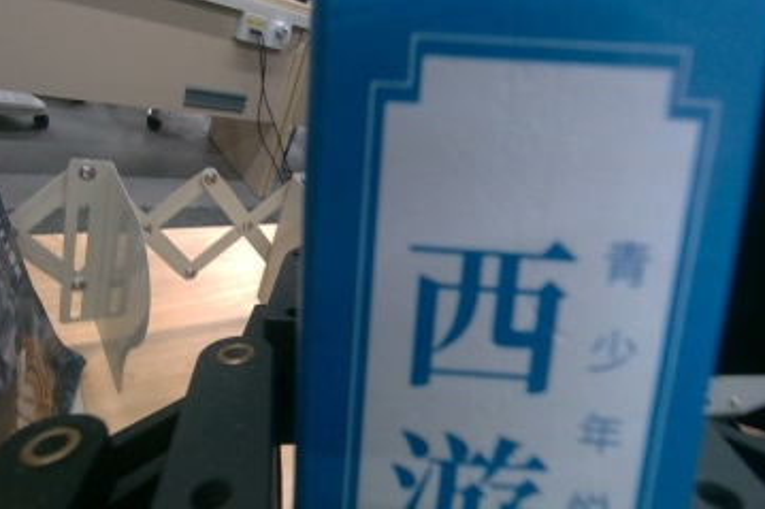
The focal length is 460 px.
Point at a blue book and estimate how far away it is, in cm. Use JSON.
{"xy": [533, 124], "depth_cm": 4.7}
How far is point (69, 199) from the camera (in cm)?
28.5
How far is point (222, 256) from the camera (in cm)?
50.4
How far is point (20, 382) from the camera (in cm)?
25.0
